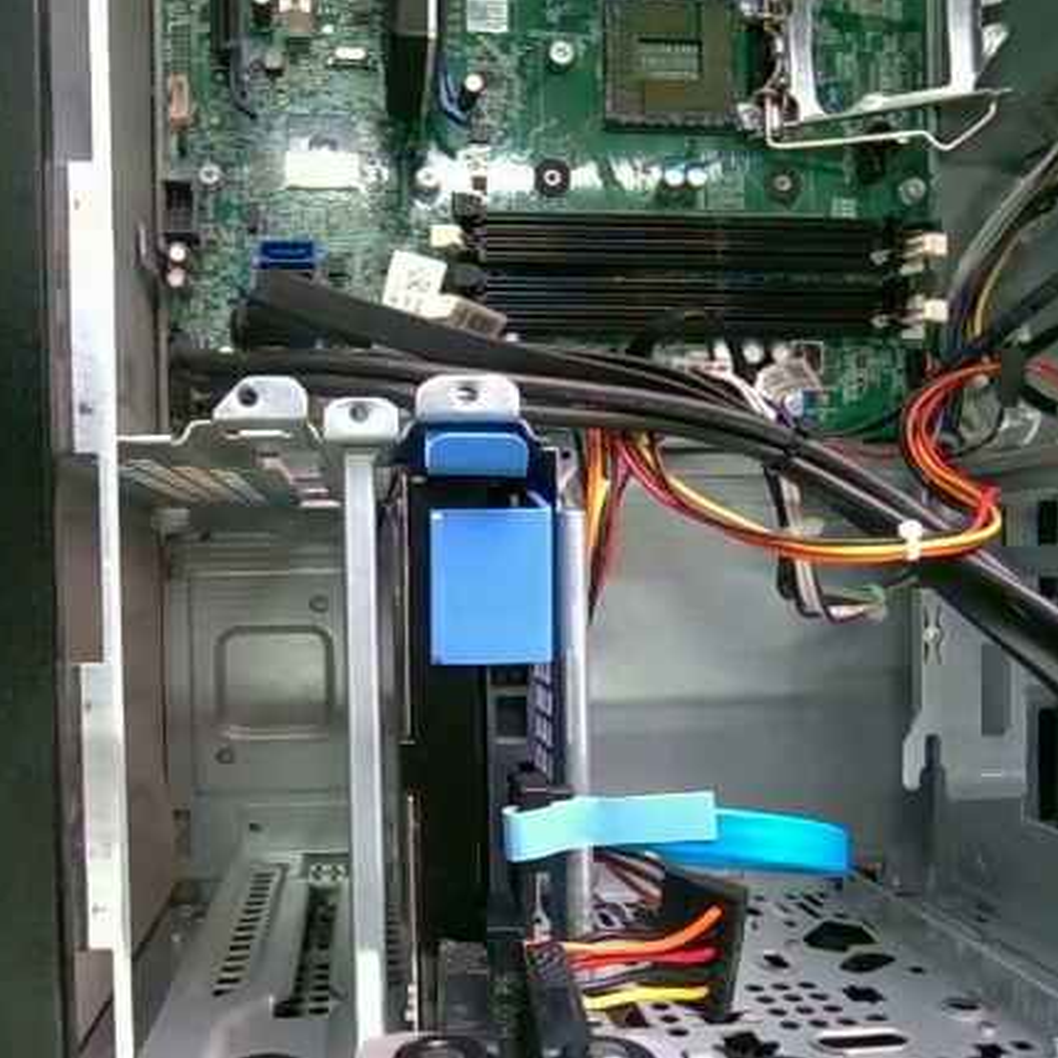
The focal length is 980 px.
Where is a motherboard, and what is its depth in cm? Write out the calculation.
Location: (554, 152)
Endpoints: (164, 160), (920, 222)
Span in pixels = sqrt((920 - 164)^2 + (222 - 160)^2) = 759 px
Real span ≈ 24.0 cm
Distance from the camera = focal length * real span / span in pixels = 980 * 24.0 / 759 = 31.0 cm
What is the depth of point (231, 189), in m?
0.30
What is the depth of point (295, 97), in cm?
29.8
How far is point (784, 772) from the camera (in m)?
0.33
